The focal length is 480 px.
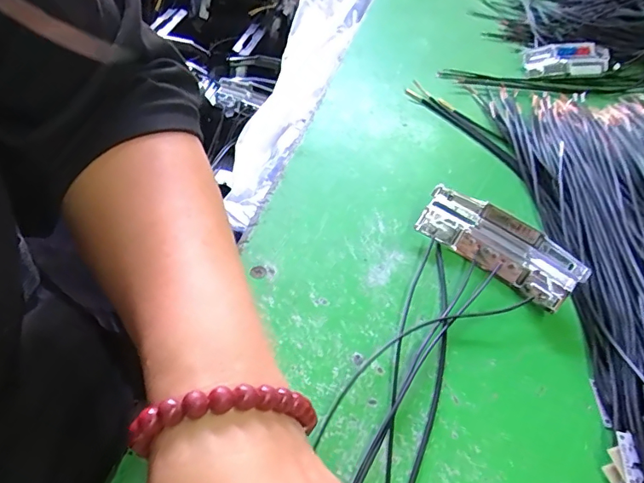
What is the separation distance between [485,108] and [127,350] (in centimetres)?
34.9

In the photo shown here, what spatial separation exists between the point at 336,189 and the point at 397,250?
0.219 feet

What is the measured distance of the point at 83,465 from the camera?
25.9cm

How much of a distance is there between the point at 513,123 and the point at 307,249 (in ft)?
0.732

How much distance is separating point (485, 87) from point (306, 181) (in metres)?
0.206

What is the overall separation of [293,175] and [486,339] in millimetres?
169

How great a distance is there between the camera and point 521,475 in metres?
0.223

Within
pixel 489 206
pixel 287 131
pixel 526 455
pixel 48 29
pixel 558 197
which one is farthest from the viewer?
pixel 287 131

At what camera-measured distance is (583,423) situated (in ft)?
0.800

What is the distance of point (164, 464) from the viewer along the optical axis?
140 millimetres

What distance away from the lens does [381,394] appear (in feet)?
0.801

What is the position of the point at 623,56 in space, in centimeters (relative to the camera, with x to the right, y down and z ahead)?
(29.5, -18.1, 47.2)

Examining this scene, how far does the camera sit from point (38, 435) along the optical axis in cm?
24.5

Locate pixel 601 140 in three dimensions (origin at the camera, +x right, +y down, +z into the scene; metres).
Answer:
(0.217, -0.079, 0.374)

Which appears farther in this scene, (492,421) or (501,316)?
(501,316)

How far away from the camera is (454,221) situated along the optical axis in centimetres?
30.7

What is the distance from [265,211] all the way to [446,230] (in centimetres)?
11.8

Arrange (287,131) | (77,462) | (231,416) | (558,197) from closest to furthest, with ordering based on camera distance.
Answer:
(231,416), (77,462), (558,197), (287,131)

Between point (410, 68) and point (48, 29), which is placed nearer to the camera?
point (48, 29)

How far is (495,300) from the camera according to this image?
282mm

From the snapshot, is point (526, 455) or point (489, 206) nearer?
point (526, 455)

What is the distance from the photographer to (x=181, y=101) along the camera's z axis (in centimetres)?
25.6

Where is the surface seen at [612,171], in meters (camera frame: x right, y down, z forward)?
(0.213, -0.051, 0.354)
